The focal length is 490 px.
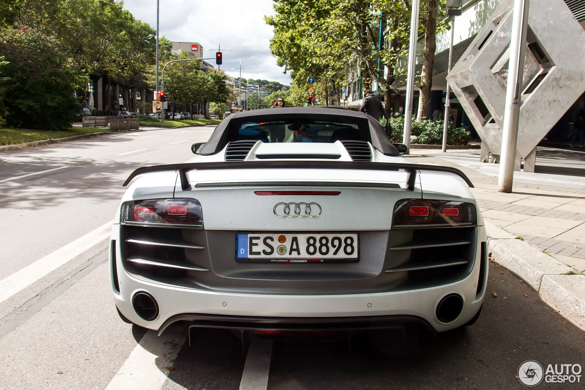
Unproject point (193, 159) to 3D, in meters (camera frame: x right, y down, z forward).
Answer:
(-0.70, -0.25, 3.49)

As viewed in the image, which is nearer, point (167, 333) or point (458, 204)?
point (458, 204)

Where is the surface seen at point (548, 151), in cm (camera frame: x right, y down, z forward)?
(964, -163, 1848)

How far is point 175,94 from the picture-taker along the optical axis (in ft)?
196

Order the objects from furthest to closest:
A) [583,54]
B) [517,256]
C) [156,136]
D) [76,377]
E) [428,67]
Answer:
[156,136] → [428,67] → [583,54] → [517,256] → [76,377]

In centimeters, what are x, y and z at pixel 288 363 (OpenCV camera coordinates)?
(-2, 86, 250)

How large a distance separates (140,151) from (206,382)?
15.0 metres

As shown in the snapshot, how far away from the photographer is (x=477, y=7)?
2284cm

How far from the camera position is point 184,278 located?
2273 millimetres

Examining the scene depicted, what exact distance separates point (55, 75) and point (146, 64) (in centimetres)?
3840

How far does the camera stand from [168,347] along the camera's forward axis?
2.67 metres

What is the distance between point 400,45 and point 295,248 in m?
32.4

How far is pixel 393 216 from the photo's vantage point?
7.32 ft

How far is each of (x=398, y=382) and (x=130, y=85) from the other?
6875 cm

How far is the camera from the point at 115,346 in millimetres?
2666

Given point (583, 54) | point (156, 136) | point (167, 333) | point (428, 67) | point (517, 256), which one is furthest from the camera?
point (156, 136)

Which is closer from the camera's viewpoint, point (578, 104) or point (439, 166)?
point (439, 166)

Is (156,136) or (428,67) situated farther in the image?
(156,136)

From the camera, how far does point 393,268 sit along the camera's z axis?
7.35 ft

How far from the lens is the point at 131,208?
236 cm

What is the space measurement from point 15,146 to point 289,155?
15717mm

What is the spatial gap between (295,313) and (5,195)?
6942 mm

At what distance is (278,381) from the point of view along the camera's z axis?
2.31m
